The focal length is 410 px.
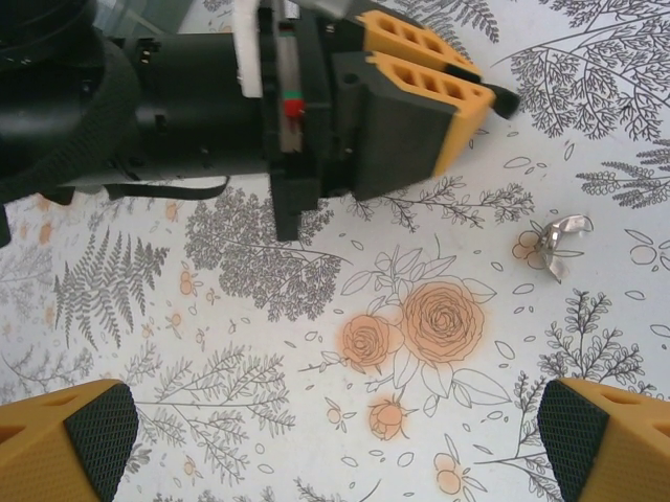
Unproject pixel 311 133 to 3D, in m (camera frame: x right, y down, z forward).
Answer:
(-0.008, -0.038, 0.136)

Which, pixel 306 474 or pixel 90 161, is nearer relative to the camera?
pixel 90 161

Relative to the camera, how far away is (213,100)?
0.476 ft

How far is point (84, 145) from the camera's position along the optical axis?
12.9cm

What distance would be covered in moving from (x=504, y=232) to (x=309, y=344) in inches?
4.66

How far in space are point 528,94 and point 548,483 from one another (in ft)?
0.553

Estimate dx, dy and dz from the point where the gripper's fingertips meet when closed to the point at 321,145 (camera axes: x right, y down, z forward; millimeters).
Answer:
(-5, -70, 46)

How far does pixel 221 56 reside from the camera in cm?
14.6

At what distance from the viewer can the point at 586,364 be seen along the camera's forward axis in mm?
165

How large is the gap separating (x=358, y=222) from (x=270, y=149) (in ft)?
0.319

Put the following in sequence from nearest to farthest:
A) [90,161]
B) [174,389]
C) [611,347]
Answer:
[90,161] < [611,347] < [174,389]

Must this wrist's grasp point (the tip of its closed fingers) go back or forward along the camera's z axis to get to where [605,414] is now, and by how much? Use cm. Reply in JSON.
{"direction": "back", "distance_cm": 2.0}

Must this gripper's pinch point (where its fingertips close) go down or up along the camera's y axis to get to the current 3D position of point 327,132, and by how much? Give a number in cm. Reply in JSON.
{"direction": "up", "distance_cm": 7.3}

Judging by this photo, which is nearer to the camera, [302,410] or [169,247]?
[302,410]

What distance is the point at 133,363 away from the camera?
0.306 metres

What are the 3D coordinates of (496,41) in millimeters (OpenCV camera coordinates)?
(78, -102, 199)

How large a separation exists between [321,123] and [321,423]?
0.160 meters

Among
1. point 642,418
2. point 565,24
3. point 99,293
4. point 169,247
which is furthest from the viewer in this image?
point 99,293

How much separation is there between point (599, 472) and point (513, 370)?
107 mm

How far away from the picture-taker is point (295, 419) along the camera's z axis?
0.754 ft

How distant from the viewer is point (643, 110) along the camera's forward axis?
166 mm

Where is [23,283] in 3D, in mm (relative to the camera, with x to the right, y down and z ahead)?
(-311, 34, 406)

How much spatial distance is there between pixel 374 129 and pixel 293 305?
124mm

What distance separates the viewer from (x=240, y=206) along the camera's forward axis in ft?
0.889

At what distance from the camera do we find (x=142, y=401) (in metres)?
0.296

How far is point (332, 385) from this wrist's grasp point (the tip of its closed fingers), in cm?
13.3

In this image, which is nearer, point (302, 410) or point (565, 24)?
point (565, 24)
